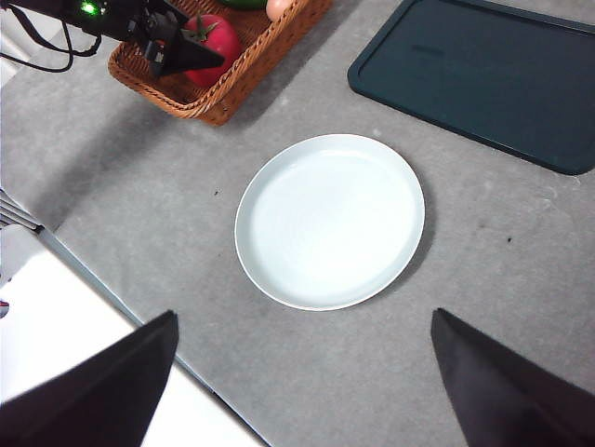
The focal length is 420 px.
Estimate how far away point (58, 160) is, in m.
0.574
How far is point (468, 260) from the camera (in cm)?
36.2
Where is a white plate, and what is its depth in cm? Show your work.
Pixel: (329, 219)
Opposite edges: (235, 222), (423, 222)
Apparent span = 423 - 235 = 188 px
True span ~ 18.5 cm
Depth = focal length * true span / apparent span = 420 * 18.5 / 188 = 41.3 cm
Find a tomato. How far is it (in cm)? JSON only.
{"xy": [216, 33], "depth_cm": 47.5}
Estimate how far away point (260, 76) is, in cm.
51.5
